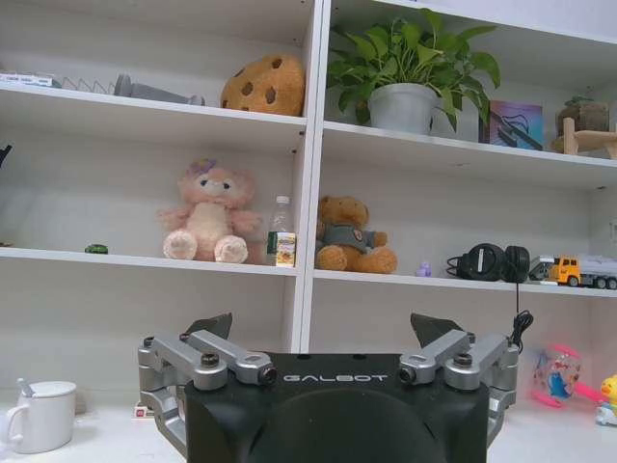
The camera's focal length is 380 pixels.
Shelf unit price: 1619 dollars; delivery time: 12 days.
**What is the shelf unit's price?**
1619 dollars

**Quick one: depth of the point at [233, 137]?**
0.964 m

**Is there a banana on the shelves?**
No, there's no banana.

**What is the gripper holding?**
Nothing, it's empty.

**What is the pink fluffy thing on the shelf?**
It is a pink stuffed toy.

